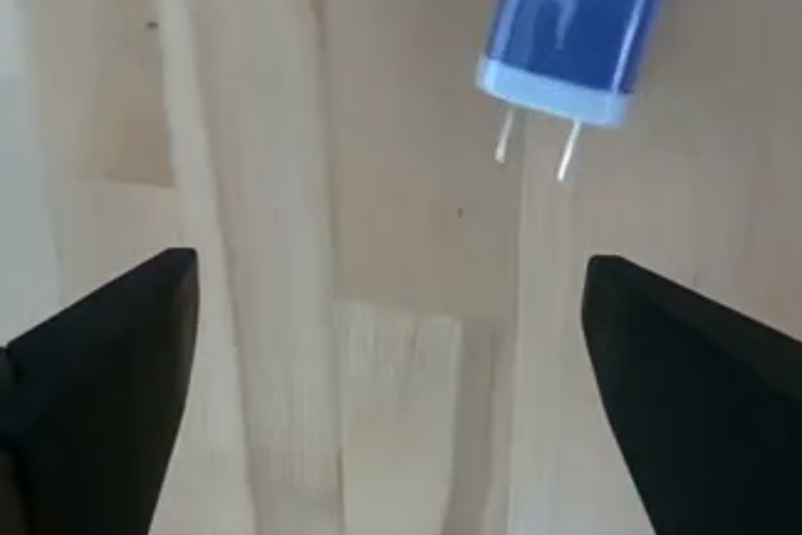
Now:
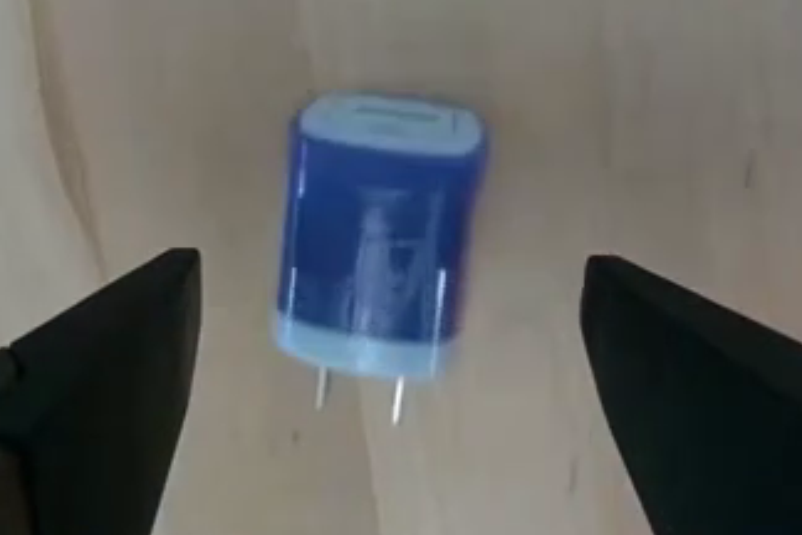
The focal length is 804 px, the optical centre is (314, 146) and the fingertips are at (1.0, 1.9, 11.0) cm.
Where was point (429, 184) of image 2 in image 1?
out of view
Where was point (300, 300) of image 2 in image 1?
[505, 46]
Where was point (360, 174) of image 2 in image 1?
out of view
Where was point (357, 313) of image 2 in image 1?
[551, 58]
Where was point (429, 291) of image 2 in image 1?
[615, 44]
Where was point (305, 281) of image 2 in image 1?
[512, 30]
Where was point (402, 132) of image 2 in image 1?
out of view
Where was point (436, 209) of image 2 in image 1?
out of view
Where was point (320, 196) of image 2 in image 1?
out of view
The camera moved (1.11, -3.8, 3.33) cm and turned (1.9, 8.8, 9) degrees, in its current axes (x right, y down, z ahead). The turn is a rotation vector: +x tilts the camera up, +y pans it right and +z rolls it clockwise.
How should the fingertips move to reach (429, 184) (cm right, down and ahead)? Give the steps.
Same point in image 1: out of view, so can't triangulate
Estimated depth ≈ 10.7 cm
Right of the camera = (x − centre x) × depth ÷ focal length = (429 − 314) × 10.7 ÷ 804 = 1.5 cm
Down from the camera = (y − centre y) × depth ÷ focal length = (184 − 146) × 10.7 ÷ 804 = 0.5 cm
From the fingertips = (right, down, depth) − fingertips = (1.5, 0.5, 10.7) − (1.0, 1.9, 11.0) = (0.5, -1.4, -0.3) cm
Between the fingers? maybe
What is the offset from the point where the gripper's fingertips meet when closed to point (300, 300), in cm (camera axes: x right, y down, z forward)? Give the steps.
Same point in image 1: (505, 46)
Lens distortion: small
Corrected for the turn = (505, 46) rotated by (-1.9, -8.8, -9) degrees = (363, 57)
Shift in y = 57 − 300 = -243 px
Pixels from centre = 57 − 146 = -89 px
Depth = (focal length × move down − pixels from centre × move ahead) ÷ shift = (804 × (-3.8) − (-89) × 3.33) ÷ (-243) = (-3055.2 − (-296.37)) ÷ (-243) = -2758.83 ÷ (-243) = 11.4 cm
Right of the camera = (x − centre x) × depth ÷ focal length = (300 − 314) × 11.4 ÷ 804 = -0.2 cm
Down from the camera = (y − centre y) × depth ÷ focal length = (300 − 146) × 11.4 ÷ 804 = 2.2 cm
From the fingertips = (right, down, depth) − fingertips = (-0.2, 2.2, 11.4) − (1.0, 1.9, 11.0) = (-1.2, 0.3, 0.4) cm
Between the fingers? yes
